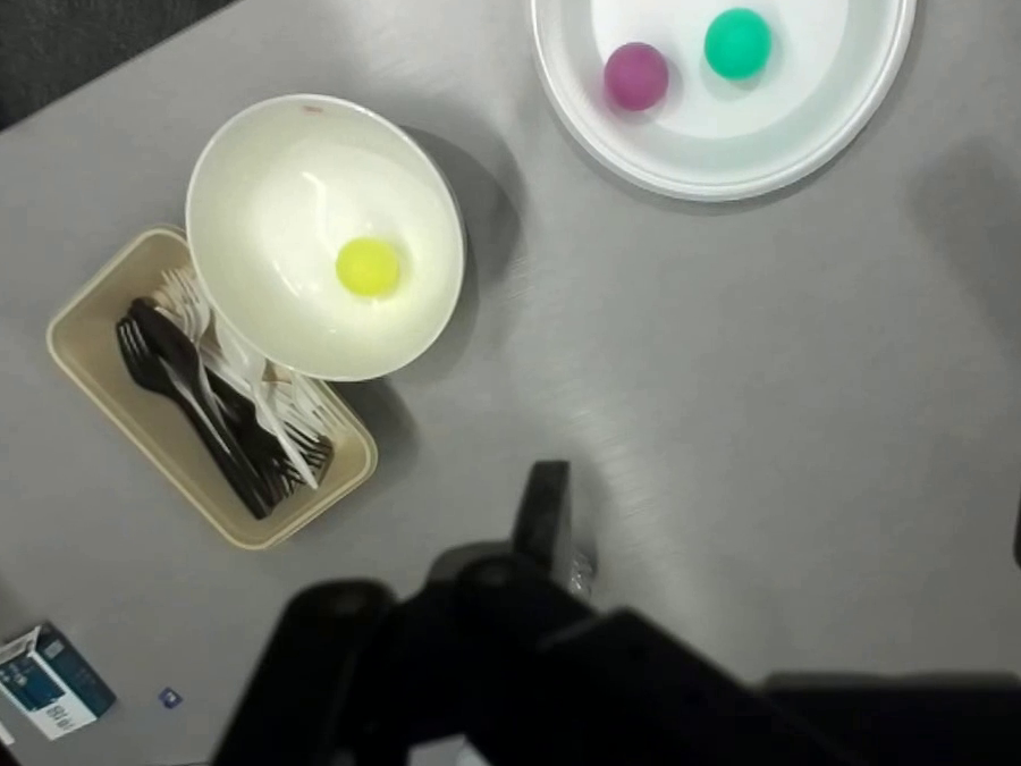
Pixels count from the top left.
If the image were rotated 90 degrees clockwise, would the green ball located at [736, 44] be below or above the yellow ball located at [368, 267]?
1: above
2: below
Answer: 2
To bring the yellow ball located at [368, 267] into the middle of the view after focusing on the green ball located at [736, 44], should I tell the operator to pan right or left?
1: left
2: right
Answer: 1
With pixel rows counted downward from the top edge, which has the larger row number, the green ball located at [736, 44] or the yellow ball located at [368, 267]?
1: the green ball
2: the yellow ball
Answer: 2
